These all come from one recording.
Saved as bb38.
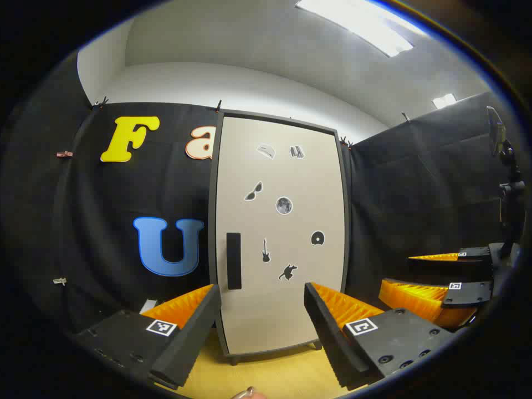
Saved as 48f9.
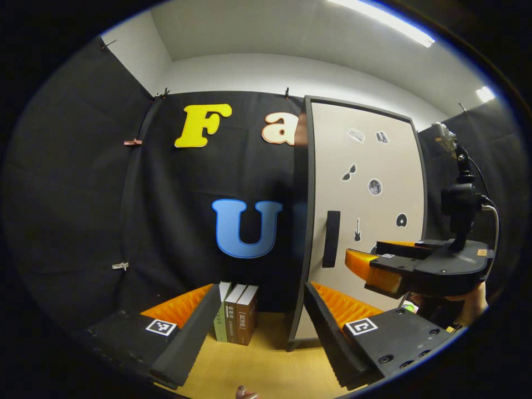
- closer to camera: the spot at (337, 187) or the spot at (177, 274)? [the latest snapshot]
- The spot at (337, 187), I think.
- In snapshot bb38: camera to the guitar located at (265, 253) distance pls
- Looks like 398 mm.
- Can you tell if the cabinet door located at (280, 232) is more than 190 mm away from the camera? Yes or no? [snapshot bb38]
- yes
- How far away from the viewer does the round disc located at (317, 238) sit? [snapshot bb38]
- About 446 mm.
